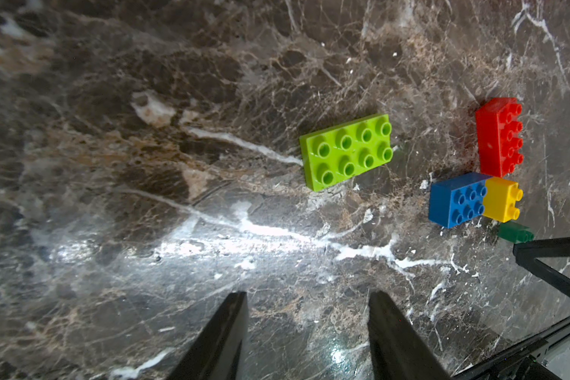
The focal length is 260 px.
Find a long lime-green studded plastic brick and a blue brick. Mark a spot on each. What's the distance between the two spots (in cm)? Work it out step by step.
Long lime-green studded plastic brick: pixel (344, 150), depth ≈ 15.3 cm
Blue brick: pixel (456, 196), depth ≈ 21.2 cm
Gap across the image ≈ 10.7 cm
Depth gap = 21.2 - 15.3 = 5.9 cm
Total distance = √(gap across the image² + depth gap²) = √(10.7² + 5.9²) = 12.2 cm
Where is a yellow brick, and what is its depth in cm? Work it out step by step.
Pixel: (504, 193)
Edge pixels: (498, 220), (506, 179)
Span in the image = √((506 - 498)² + (220 - 179)²) = 42 px
Physical span ≈ 3.4 cm
Distance = focal length · physical span / span in the image = 260 · 3.4 / 42 = 21.0 cm
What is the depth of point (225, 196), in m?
0.14
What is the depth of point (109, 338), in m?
0.12
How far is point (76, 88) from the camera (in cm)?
10.1
